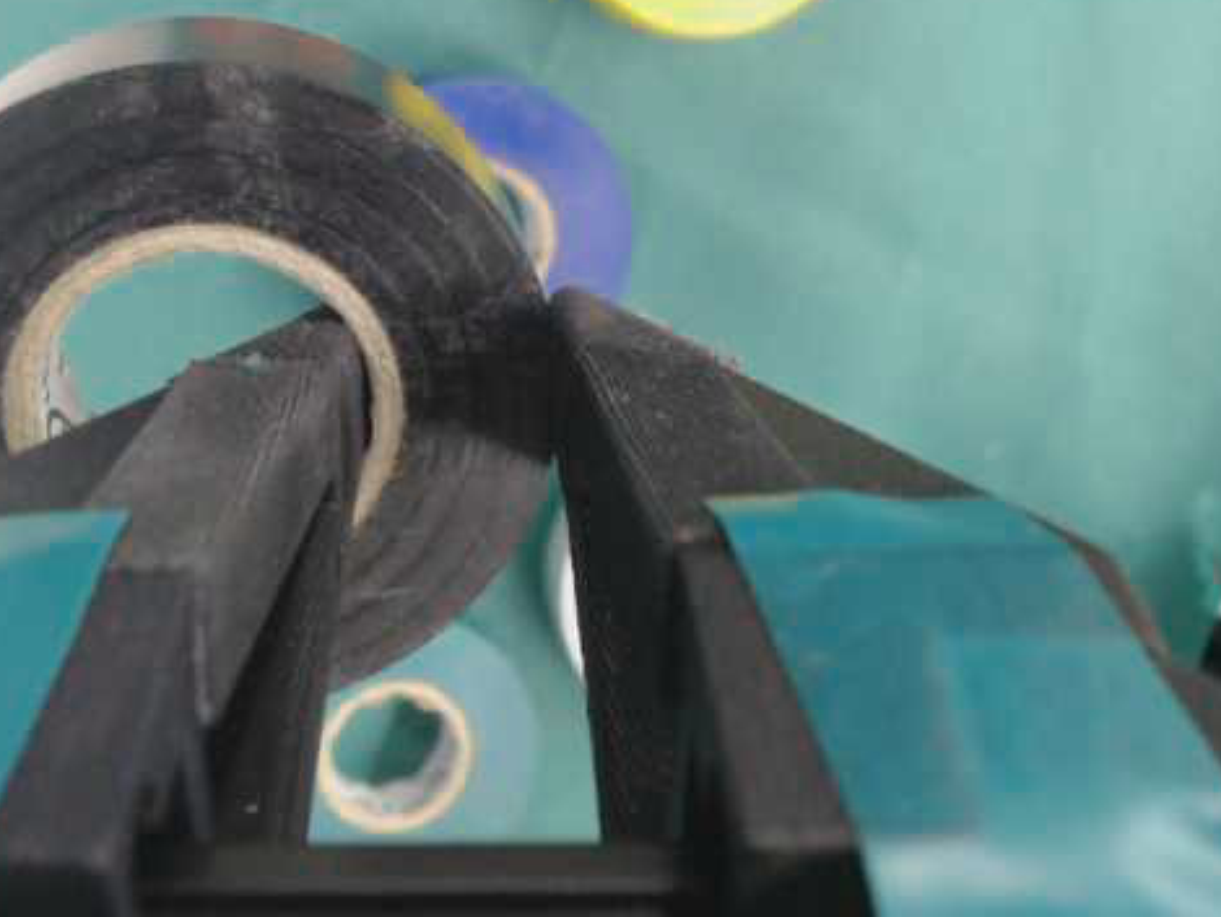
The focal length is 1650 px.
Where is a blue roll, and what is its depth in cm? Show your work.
Position in the image: (565, 183)
Endpoints: (491, 76), (623, 291)
Size in pixels = √((623 − 491)² + (291 − 76)²) = 252 px
Actual size ≈ 6.1 cm
Depth = focal length × actual size ÷ size in pixels = 1650 × 6.1 ÷ 252 = 39.9 cm
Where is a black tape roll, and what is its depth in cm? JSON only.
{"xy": [157, 138], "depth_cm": 12.6}
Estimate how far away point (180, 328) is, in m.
0.394
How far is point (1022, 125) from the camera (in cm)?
43.1
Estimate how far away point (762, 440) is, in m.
0.091
